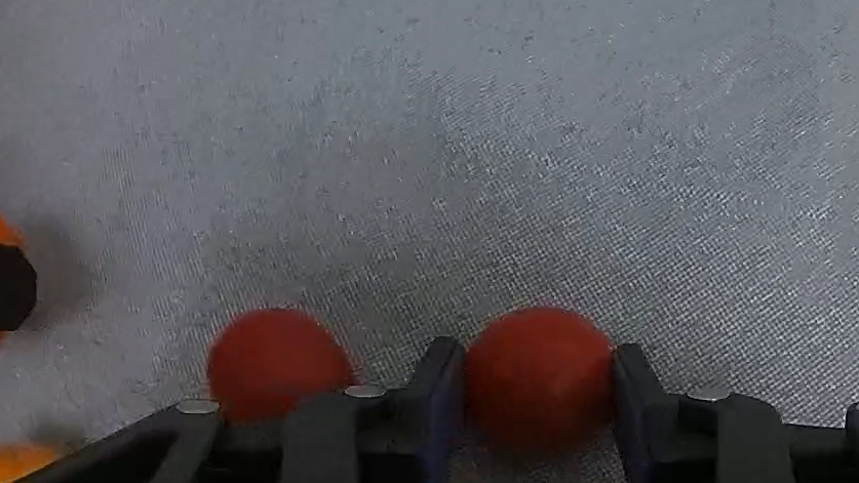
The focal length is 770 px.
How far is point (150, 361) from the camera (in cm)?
17.6
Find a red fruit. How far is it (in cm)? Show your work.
Pixel: (539, 380)
Edge pixels: (539, 307), (539, 456)
Span in the image = 456 - 307 = 149 px
Actual span: about 2.8 cm
Distance from the camera = focal length * actual span / span in the image = 770 * 2.8 / 149 = 14.5 cm
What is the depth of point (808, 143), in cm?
19.5
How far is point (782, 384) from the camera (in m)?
0.163
